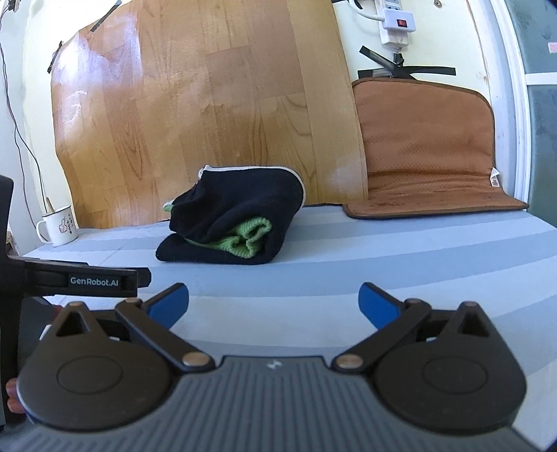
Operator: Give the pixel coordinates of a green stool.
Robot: no green stool visible
Operator: Point (x=139, y=316) further away than point (x=315, y=41)? Reply YES or NO.
Robot: NO
Operator: Determine whether point (x=313, y=84) or point (x=336, y=262) is closer to the camera.
Robot: point (x=336, y=262)
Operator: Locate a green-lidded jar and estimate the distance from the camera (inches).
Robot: no green-lidded jar in this image
Operator: Quick one: depth of the mug? Roughly is fine.
Robot: 19 inches
